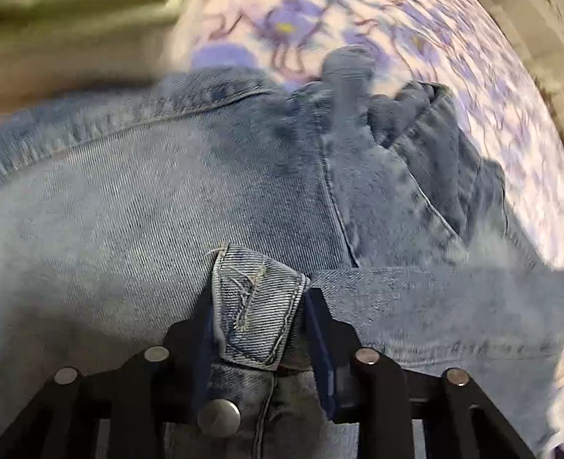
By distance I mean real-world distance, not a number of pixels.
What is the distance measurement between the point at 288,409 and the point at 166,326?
0.054 meters

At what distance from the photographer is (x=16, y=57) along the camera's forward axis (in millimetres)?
70

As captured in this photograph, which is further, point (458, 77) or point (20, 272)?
point (458, 77)

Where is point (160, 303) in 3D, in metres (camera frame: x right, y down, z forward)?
(-0.041, 0.026, 0.098)

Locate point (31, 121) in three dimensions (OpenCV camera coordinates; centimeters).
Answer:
(-10.0, -4.4, 8.8)

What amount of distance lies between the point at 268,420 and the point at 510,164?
29.7 cm

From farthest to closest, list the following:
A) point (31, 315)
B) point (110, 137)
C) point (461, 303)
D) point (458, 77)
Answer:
point (458, 77), point (461, 303), point (110, 137), point (31, 315)

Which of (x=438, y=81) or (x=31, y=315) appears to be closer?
(x=31, y=315)

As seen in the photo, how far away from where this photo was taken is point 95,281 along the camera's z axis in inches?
3.59

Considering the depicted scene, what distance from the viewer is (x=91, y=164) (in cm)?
9.9

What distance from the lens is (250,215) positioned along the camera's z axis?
116 mm

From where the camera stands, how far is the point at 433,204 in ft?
0.501

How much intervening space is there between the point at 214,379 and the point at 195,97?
106 millimetres

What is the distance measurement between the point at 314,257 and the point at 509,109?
362 millimetres

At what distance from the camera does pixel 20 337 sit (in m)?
0.074

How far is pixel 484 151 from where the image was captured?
0.216 m

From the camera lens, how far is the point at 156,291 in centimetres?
9.9

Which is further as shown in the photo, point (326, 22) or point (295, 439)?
point (326, 22)

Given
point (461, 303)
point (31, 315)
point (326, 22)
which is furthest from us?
point (326, 22)

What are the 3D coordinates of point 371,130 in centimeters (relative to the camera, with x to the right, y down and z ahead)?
(4.8, -5.1, 15.1)

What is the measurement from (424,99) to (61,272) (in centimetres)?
21.1

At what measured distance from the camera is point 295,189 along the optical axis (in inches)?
4.68

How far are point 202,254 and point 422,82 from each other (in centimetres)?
20.5
